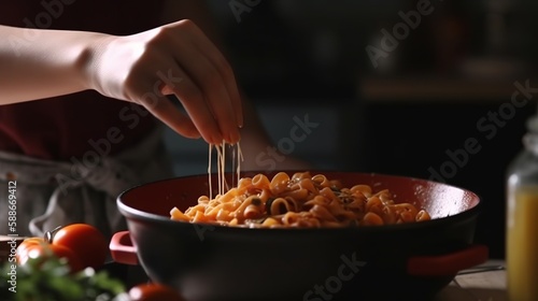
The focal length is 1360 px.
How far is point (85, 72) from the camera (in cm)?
116.5
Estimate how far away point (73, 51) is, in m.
1.18
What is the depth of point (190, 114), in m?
1.12
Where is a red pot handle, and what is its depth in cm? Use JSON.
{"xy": [448, 261], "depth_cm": 105.8}
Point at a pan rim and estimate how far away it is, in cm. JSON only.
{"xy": [303, 230], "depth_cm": 102.1}
